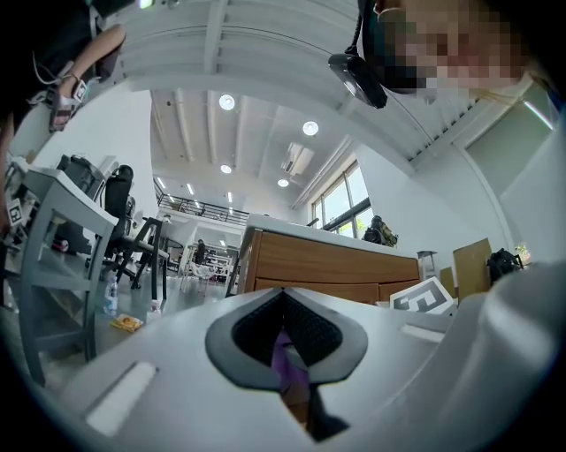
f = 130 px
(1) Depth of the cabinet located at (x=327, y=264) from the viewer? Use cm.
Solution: 22.7 cm or so.
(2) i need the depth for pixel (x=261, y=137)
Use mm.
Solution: Estimated at 5465 mm.
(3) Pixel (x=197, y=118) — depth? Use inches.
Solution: Approximately 181.0 in.
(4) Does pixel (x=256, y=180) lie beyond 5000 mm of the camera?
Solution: yes
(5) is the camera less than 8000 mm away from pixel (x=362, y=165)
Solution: yes
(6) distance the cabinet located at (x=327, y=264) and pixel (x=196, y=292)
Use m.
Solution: Close to 2.421 m.
